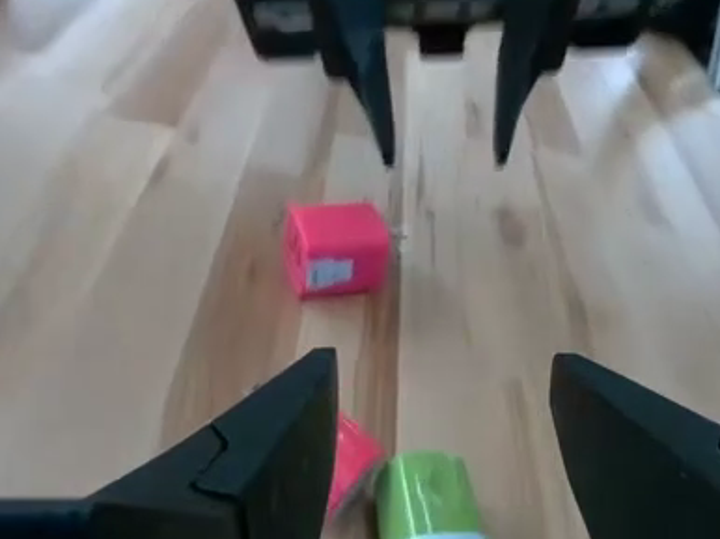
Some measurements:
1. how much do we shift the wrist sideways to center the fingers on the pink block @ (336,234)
3.6 centimeters to the left.
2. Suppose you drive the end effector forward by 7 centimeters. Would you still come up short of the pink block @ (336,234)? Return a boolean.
True
